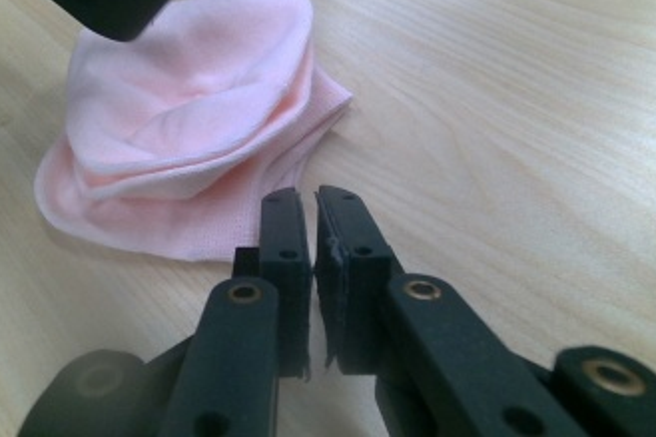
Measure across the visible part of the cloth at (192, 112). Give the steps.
Actual size ~ 7.8 cm
Edges: (68, 75), (311, 148)
Apparent size = sqrt((311 - 68)**2 + (148 - 75)**2) = 254 px
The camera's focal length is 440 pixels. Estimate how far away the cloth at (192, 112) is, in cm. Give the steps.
Depth = focal length * actual size / apparent size = 440 * 7.8 / 254 = 13.5 cm
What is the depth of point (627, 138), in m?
0.14
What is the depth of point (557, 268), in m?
0.12
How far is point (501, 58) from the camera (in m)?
0.17
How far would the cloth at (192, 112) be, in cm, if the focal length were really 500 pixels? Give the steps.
Depth = focal length * actual size / apparent size = 500 * 7.8 / 254 = 15.4 cm
